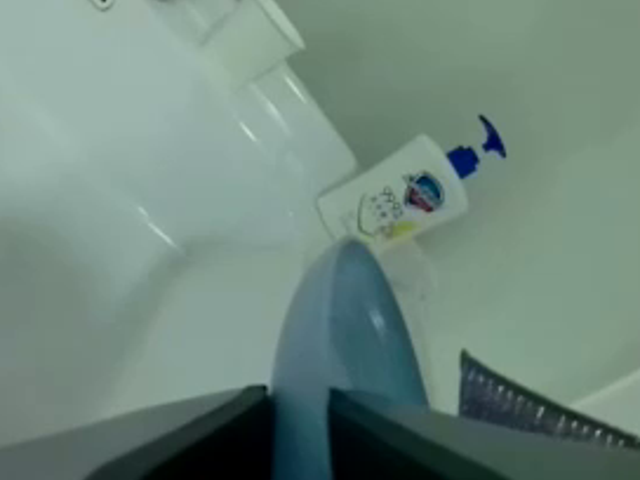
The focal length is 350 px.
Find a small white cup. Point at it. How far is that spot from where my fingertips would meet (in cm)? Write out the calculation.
Where the fingertips would meet: pixel (320, 377), depth ≈ 11.0 cm
Small white cup: pixel (255, 38), depth ≈ 28.3 cm
Forward = object depth − fingertip depth = 28.3 − 11.0 = 17.3 cm
Right of the fingertips ≈ -4.2 cm
Down from the fingertips ≈ -20.4 cm
Distance = √(forward² + right² + down²) = √(17.3² + (-4.2)² + (-20.4)²) = 27.1 cm
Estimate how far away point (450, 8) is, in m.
0.434
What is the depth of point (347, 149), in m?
0.407
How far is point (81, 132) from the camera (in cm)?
28.7
